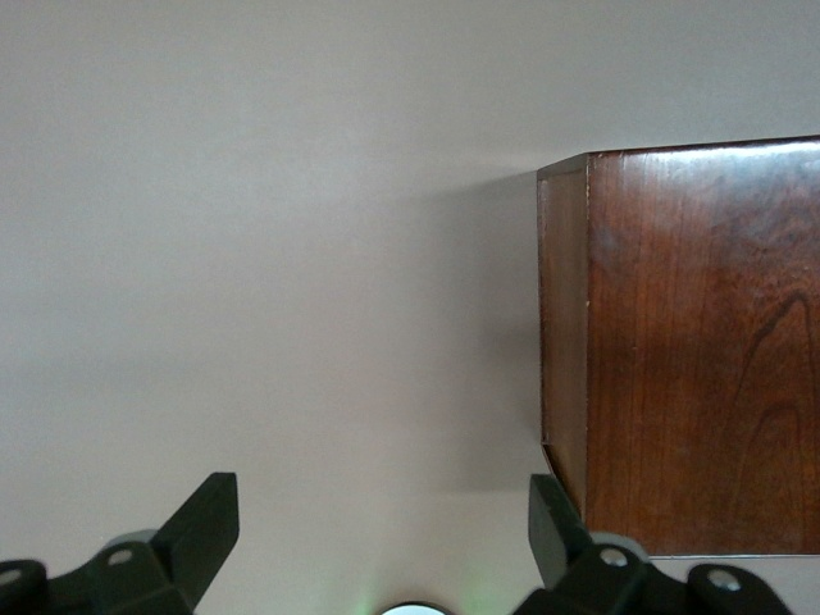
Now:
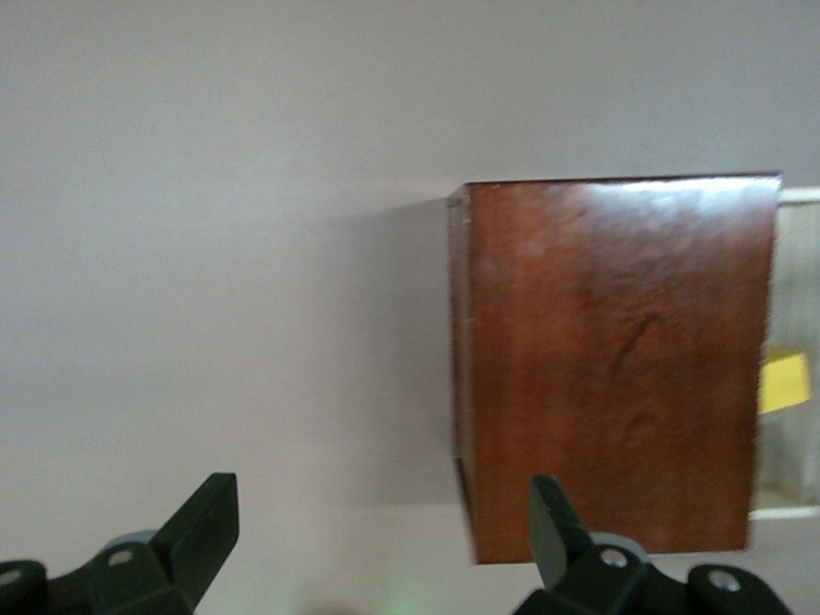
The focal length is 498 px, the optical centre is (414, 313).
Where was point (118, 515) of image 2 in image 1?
hidden
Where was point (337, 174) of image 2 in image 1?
[420, 149]
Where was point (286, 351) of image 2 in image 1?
[367, 335]
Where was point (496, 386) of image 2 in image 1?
[615, 373]
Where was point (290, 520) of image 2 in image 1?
[372, 505]
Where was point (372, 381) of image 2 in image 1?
[456, 364]
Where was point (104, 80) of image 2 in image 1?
[181, 59]
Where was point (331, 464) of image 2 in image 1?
[413, 449]
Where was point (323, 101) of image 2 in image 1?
[405, 71]
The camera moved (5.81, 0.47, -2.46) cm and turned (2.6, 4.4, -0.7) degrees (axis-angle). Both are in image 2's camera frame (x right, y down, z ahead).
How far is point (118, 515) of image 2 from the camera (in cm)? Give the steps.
Match in image 1: hidden, so can't triangulate
Estimated depth: about 67.7 cm
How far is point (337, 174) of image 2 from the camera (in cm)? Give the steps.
Match in image 1: (420, 149)
Lens distortion: small
Without the rotation = (420, 149) rotated by (-2.6, -4.4, 0.7) degrees = (384, 173)
Disparity in x = 384 - 337 = 47 px
Pixels from centre = 384 - 414 = -30 px
Depth = (focal length * move right - pixels from centre * move ahead) / disparity = (498 * 5.81 - (-30) * (-2.46)) / 47 = (2893.38 - 73.8) / 47 = 2819.58 / 47 = 60.0 cm
